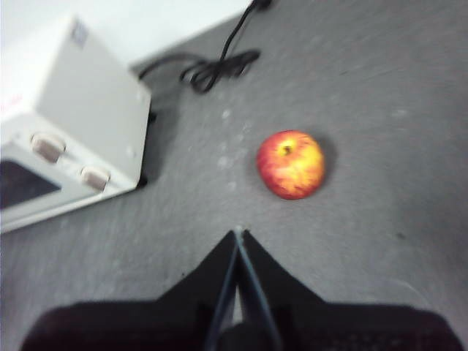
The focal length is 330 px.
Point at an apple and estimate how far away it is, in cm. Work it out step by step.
Pixel: (290, 163)
Edge pixels: (276, 133), (307, 195)
Size in pixels = sqrt((307 - 276)^2 + (195 - 133)^2) = 69 px
True size: about 7.9 cm
Depth = focal length * true size / size in pixels = 330 * 7.9 / 69 = 37.8 cm
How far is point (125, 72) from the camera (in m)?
0.54
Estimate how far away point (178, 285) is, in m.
0.09
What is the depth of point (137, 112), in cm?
54.0
